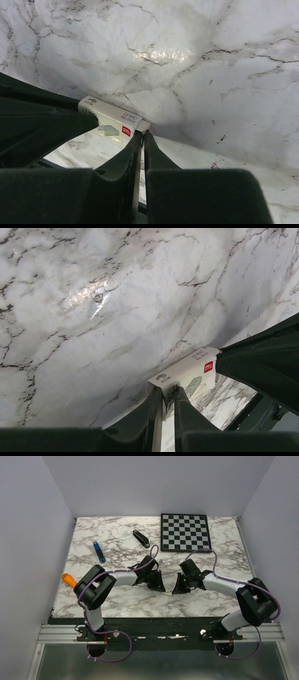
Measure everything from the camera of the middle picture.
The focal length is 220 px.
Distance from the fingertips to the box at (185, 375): 15 mm.
